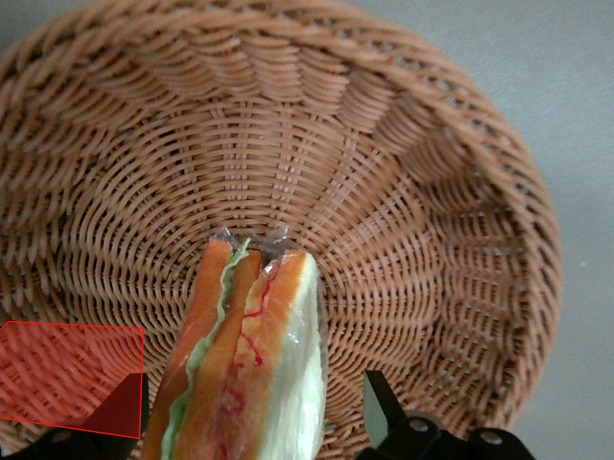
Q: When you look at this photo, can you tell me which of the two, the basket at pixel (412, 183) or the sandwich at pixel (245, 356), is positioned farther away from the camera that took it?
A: The basket sits farther back.
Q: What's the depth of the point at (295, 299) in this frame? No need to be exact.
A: Looks like 15 centimetres.
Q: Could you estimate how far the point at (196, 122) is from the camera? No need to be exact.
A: 17 centimetres from the camera.
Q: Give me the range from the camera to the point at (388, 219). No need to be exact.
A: 19 centimetres from the camera.
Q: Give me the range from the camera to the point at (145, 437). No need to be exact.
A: The depth is 13 centimetres.
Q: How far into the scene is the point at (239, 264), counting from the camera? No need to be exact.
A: 17 centimetres or so.
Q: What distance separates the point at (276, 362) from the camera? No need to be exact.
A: The camera is 14 centimetres from the point at (276, 362).
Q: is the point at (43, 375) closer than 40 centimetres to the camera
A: Yes
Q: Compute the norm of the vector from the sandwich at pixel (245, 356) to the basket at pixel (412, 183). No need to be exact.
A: Looks like 11 centimetres.
